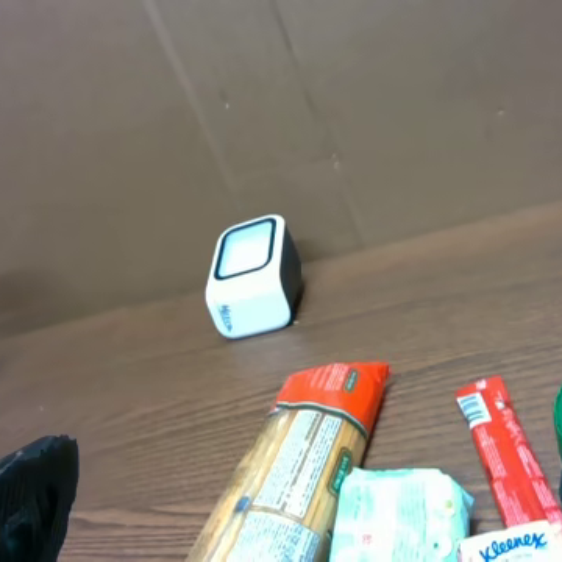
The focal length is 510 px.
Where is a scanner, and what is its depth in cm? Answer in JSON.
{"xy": [252, 280], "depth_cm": 53.3}
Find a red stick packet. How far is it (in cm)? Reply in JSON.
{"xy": [506, 453], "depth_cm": 29.3}
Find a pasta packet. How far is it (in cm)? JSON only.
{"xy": [302, 459], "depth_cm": 31.2}
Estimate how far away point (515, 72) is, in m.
0.513
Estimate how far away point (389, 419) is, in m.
0.364
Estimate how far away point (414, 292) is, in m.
0.507
